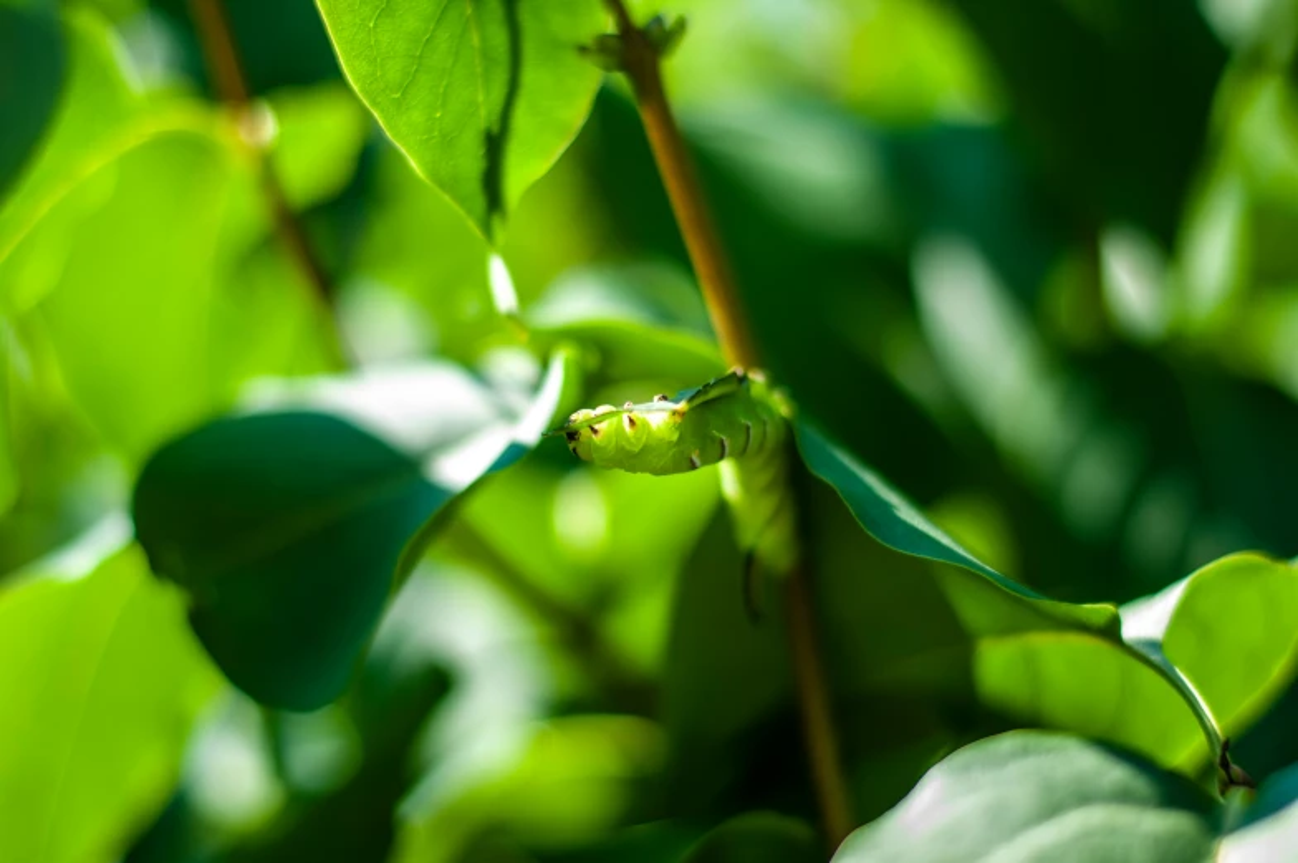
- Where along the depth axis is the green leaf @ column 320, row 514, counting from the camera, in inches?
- About 7 inches
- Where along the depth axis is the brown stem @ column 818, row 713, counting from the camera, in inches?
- About 7 inches
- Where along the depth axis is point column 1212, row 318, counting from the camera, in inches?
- About 10 inches
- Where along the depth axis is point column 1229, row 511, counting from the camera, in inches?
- About 9 inches
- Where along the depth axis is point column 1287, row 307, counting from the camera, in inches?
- About 11 inches
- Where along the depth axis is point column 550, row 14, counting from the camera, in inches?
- About 7 inches
